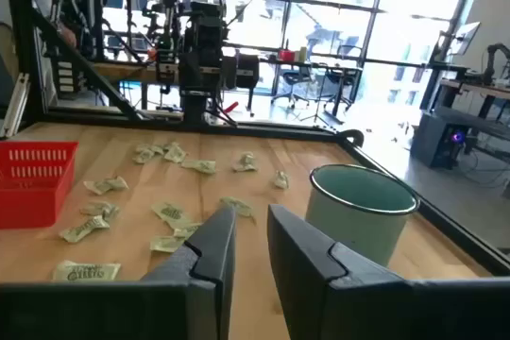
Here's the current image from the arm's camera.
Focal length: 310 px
If the camera image were mistakenly flipped horizontally, would the round teal cup appear to the left or right of the gripper?
Left

Is the gripper's horizontal pixel coordinate larger or smaller than the round teal cup's, when x is measured from the right edge of the camera image?
Larger

